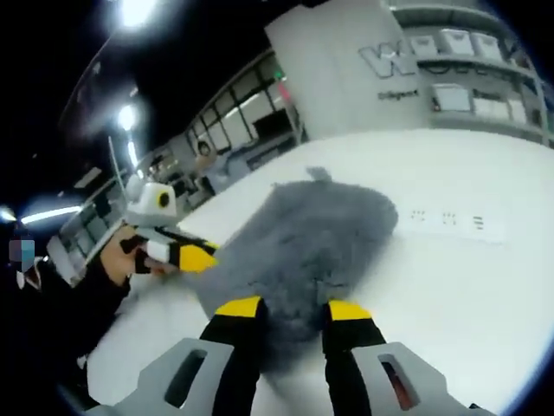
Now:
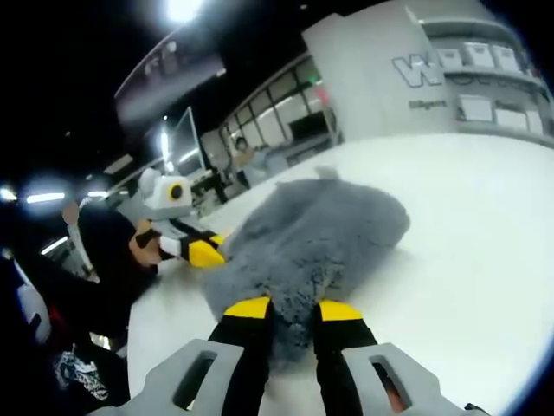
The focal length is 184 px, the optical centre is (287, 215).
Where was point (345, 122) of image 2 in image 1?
[310, 119]
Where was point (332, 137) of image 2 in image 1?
[296, 135]
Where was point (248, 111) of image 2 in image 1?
[213, 112]
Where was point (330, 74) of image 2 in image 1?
[294, 70]
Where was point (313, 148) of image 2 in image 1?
[276, 148]
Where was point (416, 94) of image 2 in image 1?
[386, 84]
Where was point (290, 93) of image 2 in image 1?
[254, 91]
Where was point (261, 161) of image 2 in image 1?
[223, 165]
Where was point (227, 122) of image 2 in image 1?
[193, 125]
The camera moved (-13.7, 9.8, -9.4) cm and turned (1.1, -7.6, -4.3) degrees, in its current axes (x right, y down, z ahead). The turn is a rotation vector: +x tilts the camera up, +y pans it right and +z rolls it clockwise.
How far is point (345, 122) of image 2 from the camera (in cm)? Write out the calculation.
In image 1: (310, 119)
Lens distortion: too large to triangulate
Estimated depth ≈ 252.8 cm
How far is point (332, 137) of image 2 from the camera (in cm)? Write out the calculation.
In image 1: (296, 135)
Lens distortion: too large to triangulate
Estimated depth ≈ 258.4 cm
